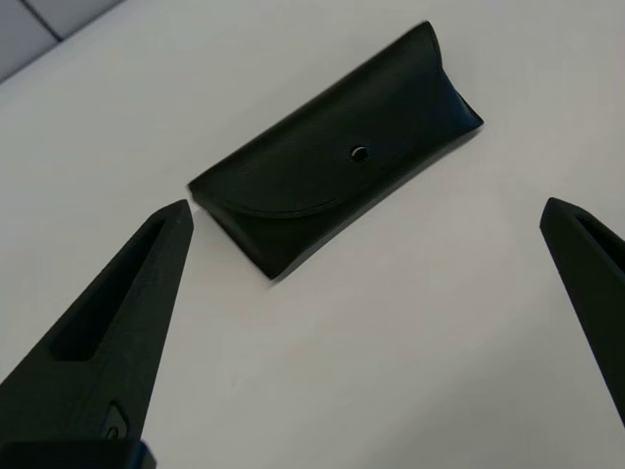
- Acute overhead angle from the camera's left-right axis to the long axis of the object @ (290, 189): 36°
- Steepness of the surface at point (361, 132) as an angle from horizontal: 19°
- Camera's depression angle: 70°
